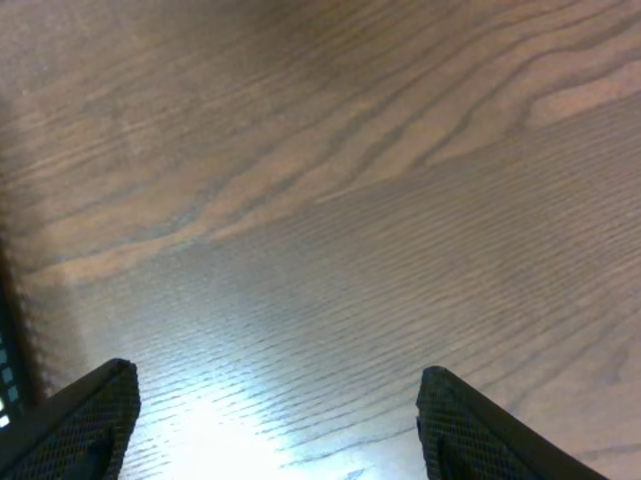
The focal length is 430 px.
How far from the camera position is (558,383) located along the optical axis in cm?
30.8

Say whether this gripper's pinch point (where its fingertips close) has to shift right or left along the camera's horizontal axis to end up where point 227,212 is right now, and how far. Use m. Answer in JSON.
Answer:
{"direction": "left", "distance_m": 0.052}

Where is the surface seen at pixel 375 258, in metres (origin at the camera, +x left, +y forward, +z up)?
(-0.036, 0.293, -0.012)

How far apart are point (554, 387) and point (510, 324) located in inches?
2.08

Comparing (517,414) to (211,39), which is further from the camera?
(517,414)

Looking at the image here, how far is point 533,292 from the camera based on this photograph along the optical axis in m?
0.30

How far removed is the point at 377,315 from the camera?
0.30 m

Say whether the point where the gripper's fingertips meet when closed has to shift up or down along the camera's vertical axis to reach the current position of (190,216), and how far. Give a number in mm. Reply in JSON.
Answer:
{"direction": "up", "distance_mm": 50}

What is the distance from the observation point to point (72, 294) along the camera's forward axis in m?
0.28

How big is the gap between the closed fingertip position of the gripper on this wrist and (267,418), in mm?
218

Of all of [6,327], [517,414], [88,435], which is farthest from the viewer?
[517,414]

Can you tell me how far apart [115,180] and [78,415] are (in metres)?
0.24

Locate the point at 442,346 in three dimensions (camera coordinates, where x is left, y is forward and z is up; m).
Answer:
(-0.081, 0.300, -0.071)

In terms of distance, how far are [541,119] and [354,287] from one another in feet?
0.54

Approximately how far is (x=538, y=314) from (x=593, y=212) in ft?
0.25

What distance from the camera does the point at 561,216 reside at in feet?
0.99

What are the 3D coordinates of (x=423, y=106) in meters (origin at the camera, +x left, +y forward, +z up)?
(-0.067, 0.291, 0.088)

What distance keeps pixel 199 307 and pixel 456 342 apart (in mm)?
174

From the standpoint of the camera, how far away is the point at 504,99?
11.63 inches

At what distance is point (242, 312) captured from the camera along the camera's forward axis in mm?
287

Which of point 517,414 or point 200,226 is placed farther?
point 517,414

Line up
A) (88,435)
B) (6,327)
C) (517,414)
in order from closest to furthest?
(88,435) < (6,327) < (517,414)

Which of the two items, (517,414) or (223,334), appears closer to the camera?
(223,334)

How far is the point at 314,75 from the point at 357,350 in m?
0.18

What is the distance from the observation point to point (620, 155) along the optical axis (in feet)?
1.00

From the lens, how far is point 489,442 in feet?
0.23

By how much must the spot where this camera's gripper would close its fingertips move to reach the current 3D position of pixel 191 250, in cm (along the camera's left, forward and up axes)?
(7.6, 18.8, 2.8)
